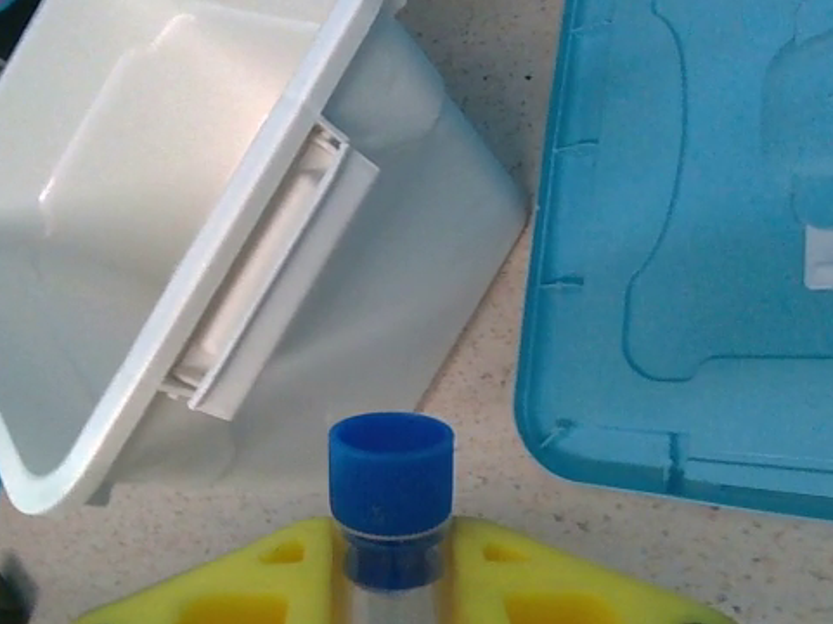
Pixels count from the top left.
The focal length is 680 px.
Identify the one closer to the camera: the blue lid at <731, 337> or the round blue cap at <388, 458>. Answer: the round blue cap
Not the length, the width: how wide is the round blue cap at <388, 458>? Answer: roughly 15 millimetres
